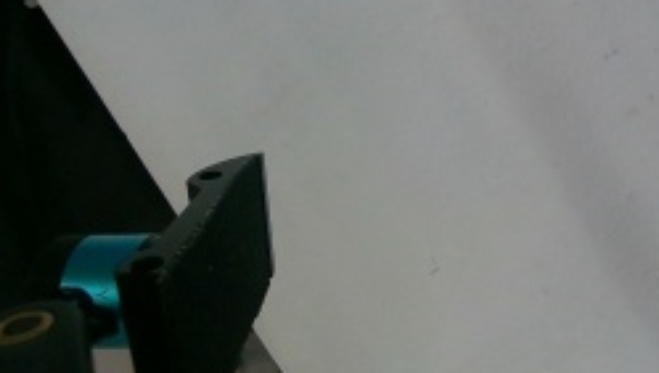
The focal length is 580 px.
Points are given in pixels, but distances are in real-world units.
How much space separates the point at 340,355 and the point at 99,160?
0.552ft

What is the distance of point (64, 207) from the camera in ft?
1.121

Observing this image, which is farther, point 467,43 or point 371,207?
point 371,207

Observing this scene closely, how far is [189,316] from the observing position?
7.7 cm

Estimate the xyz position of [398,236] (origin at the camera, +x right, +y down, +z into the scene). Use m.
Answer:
(0.033, 0.024, 0.273)

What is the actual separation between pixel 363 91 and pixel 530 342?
141mm

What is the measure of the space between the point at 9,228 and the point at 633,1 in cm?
34.3

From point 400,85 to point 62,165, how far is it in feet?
0.649

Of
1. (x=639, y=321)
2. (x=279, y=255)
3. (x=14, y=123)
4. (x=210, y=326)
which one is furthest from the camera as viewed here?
(x=14, y=123)

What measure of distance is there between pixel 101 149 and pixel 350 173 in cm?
14.5

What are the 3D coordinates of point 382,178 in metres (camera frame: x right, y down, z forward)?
(0.026, -0.004, 0.271)

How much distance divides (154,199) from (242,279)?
0.243m

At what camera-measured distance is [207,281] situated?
0.271 feet

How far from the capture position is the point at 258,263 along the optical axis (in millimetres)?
103

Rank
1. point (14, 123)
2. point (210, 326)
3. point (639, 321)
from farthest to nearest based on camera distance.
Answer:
point (14, 123) > point (639, 321) > point (210, 326)

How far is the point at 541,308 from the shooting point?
25.8cm

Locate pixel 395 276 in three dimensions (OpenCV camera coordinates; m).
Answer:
(0.033, 0.043, 0.276)

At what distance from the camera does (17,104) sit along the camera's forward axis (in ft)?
1.125

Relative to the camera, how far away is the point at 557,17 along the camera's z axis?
237 mm

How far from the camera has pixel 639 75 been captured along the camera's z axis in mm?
231

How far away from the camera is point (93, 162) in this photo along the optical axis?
0.333 m

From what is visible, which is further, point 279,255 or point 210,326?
point 279,255

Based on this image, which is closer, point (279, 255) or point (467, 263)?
point (467, 263)
